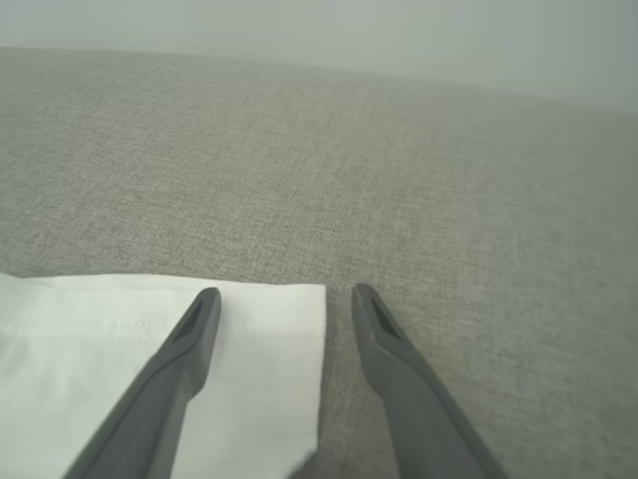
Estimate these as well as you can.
point x=123, y=152 depth (from camera) (centimeters): 16.2
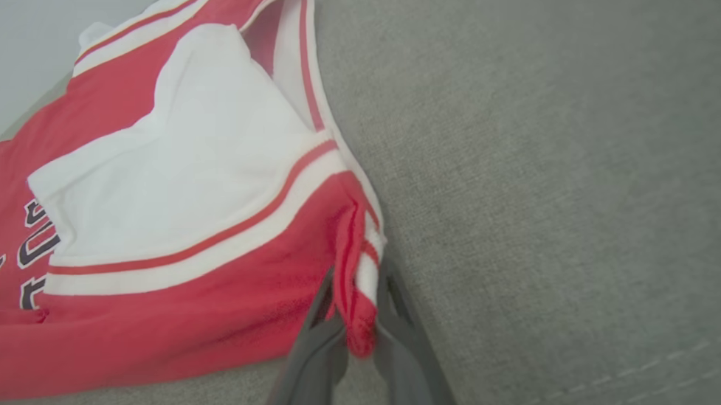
point x=133, y=344 depth (from camera) (centimeters): 12.3
